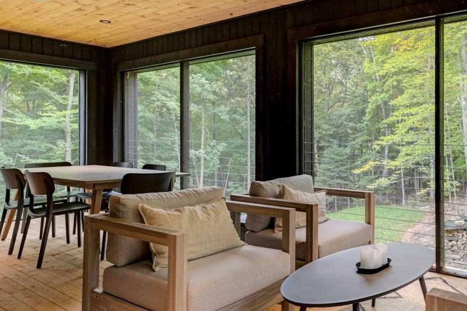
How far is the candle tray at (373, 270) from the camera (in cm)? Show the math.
Opposite edges: (356, 269), (390, 264)
Actual size ≈ 18.0 cm
Apparent size = √((390 − 356)² + (269 − 264)²) = 34 px
Focal length ≈ 420 px
Distance from the camera = focal length × actual size ÷ apparent size = 420 × 18.0 ÷ 34 = 222.4 cm
